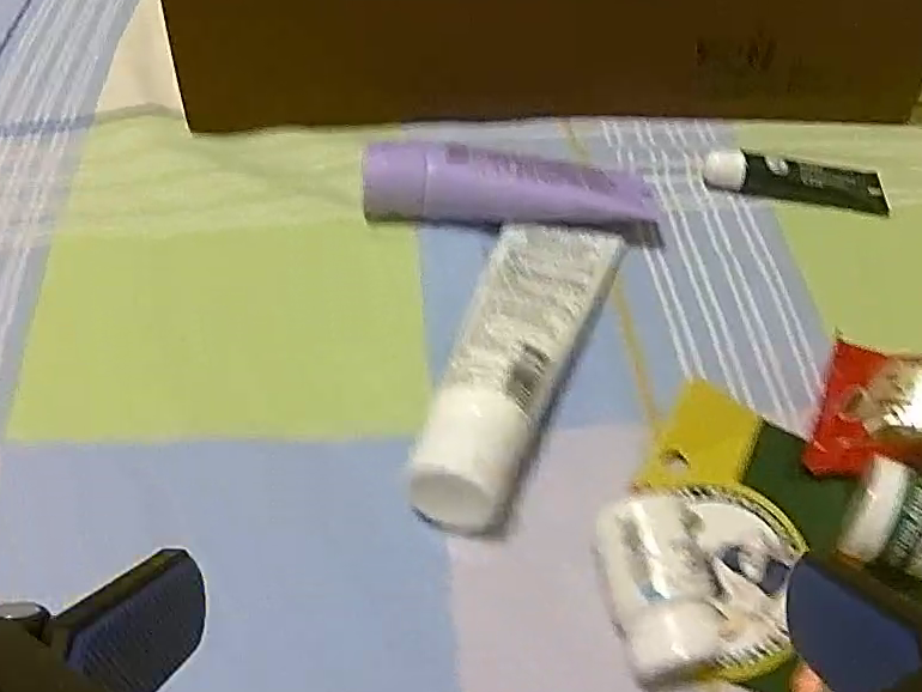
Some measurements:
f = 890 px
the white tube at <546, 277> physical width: 33 mm.
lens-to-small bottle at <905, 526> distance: 235 mm.
